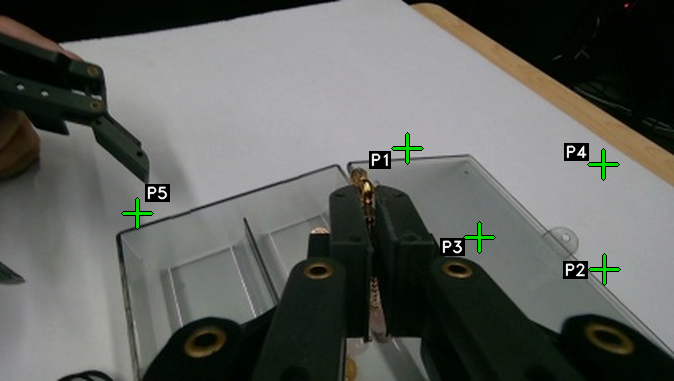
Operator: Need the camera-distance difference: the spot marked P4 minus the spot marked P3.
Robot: 54 millimetres
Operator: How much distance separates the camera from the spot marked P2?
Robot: 225 millimetres
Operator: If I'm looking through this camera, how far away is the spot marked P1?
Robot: 289 millimetres
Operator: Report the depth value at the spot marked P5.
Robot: 230 millimetres
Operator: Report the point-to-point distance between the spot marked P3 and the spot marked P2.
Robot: 82 millimetres
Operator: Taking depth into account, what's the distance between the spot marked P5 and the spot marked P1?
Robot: 207 millimetres
